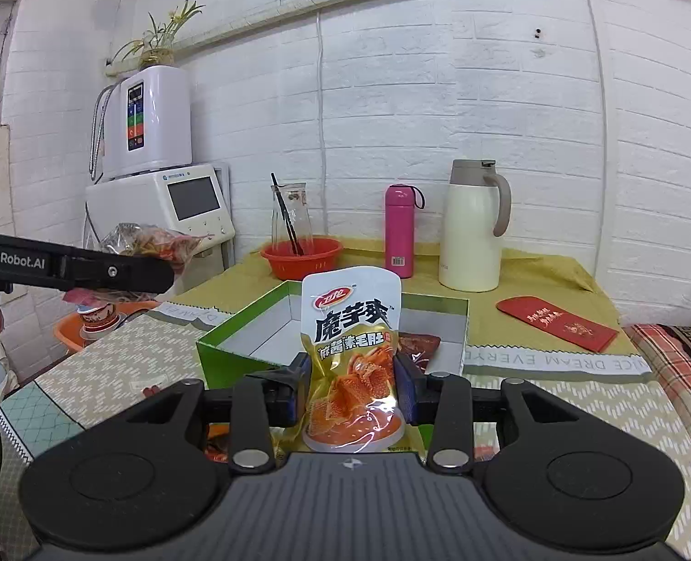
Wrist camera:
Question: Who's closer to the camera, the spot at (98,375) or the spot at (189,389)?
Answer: the spot at (189,389)

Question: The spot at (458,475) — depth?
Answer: approximately 5.1 centimetres

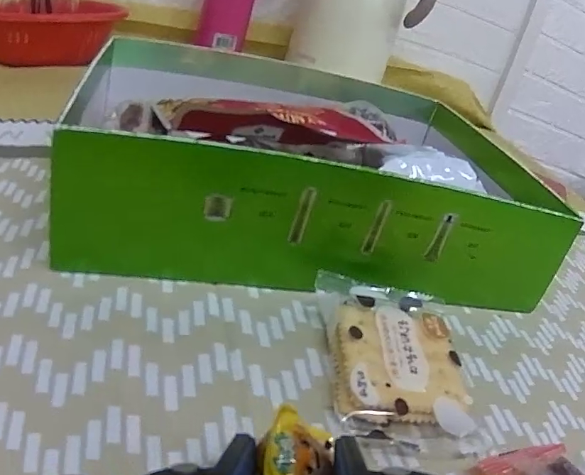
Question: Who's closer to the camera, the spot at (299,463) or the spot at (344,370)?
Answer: the spot at (299,463)

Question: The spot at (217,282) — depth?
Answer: approximately 24.7 centimetres

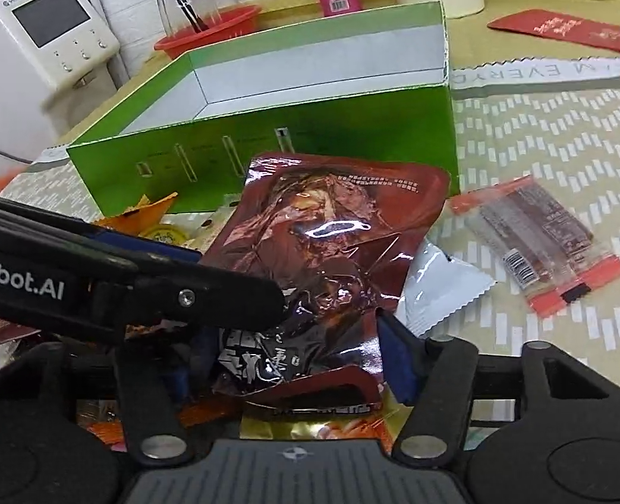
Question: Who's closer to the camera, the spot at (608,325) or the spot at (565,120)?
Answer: the spot at (608,325)

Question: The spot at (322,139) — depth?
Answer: approximately 23.7 centimetres

